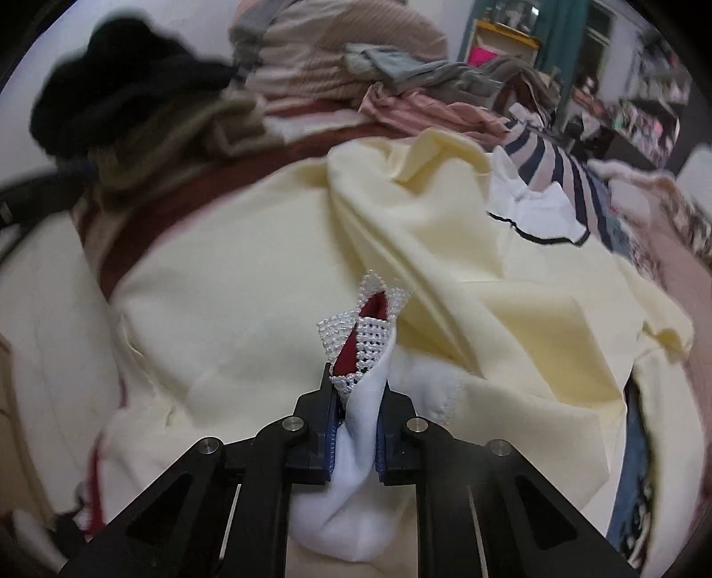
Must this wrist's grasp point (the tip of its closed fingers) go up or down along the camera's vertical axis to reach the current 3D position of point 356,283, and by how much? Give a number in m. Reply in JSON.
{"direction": "up", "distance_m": 0.048}

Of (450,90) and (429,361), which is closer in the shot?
(429,361)

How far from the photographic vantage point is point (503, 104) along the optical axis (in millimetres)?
1276

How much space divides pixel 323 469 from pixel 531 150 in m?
0.906

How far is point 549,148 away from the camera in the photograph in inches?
27.51

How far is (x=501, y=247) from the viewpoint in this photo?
0.214 meters

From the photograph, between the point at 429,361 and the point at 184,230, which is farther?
the point at 184,230

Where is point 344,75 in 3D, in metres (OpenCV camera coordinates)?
(-0.010, -0.464, 0.417)

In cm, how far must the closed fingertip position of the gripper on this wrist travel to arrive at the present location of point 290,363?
3.1

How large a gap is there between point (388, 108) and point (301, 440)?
0.504 m

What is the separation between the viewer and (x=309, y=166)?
218 mm

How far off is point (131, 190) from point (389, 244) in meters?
0.256

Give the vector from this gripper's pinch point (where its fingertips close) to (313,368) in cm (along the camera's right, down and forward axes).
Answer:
(-1.8, -0.4, 0.2)

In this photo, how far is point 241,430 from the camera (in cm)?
11.5

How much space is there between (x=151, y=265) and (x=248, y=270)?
0.268 ft

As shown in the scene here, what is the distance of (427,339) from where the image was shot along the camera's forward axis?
5.00 inches

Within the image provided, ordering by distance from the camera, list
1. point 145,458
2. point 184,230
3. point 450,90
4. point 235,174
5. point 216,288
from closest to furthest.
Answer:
point 145,458, point 216,288, point 184,230, point 235,174, point 450,90

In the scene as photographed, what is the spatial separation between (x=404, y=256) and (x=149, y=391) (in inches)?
6.45

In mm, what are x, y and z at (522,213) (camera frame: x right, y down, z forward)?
(204, -105, 263)

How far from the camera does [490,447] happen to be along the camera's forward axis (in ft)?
0.207

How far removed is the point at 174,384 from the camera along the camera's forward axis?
0.416 ft

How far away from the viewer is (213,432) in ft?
0.371

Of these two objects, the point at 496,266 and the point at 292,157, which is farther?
the point at 292,157

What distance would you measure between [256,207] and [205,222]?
1.59 inches

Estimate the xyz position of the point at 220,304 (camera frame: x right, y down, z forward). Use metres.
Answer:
(-0.076, 0.001, 0.149)

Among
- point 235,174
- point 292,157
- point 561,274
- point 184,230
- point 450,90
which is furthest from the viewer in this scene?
point 450,90

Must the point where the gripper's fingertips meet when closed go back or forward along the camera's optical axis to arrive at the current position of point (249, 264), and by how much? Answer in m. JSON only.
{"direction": "forward", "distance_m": 0.034}
